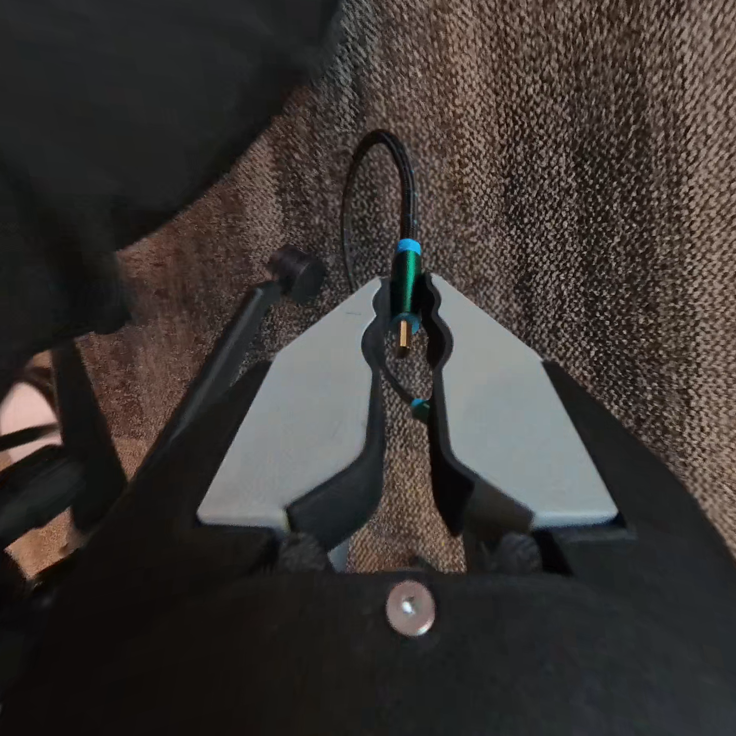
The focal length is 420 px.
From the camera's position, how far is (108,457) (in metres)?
0.581

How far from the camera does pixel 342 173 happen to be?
482 mm

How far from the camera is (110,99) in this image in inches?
6.35

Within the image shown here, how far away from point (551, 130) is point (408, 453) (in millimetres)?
398

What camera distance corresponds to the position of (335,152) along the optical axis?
478 mm

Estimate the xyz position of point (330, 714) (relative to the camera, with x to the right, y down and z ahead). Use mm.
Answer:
(-3, 34, 47)

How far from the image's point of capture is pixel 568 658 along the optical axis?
1.88 inches

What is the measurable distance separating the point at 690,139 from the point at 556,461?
0.413m

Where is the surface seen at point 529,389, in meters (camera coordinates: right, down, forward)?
(0.035, 0.004, 0.086)

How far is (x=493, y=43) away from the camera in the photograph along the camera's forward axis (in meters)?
0.369

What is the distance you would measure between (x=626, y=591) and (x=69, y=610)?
71mm

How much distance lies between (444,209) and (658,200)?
0.205 m

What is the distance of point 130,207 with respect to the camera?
17.3 centimetres

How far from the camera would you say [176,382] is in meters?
0.711

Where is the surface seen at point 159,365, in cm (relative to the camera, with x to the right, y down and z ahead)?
(-32.9, -1.3, 72.0)

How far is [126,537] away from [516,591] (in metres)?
0.055

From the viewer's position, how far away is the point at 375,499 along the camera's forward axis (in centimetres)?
7.9
